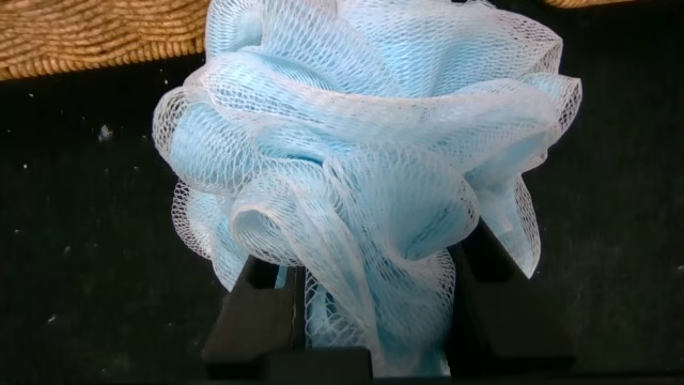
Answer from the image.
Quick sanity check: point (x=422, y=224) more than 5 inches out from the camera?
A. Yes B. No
B.
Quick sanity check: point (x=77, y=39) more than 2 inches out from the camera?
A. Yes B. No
A.
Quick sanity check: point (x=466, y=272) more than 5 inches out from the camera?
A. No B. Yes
A.
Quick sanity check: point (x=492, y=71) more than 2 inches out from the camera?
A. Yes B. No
A.
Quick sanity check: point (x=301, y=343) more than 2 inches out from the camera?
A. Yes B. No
A.
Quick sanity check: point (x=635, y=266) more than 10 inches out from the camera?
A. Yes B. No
B.
